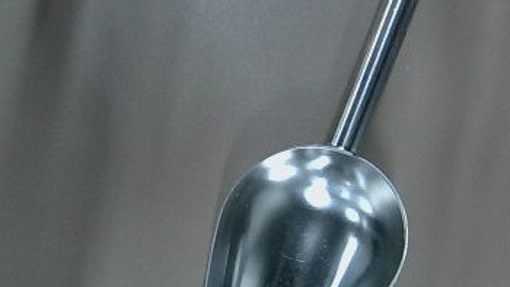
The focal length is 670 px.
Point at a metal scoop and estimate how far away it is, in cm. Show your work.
Location: (311, 233)
Edge pixels: (272, 156), (406, 236)
Span in the image = sqrt((406 - 272)^2 + (236 - 156)^2) = 156 px
True span: about 8.0 cm
Distance = focal length * true span / span in the image = 670 * 8.0 / 156 = 34.4 cm
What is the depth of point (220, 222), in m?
0.353
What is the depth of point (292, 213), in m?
0.355
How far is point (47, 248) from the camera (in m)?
0.381
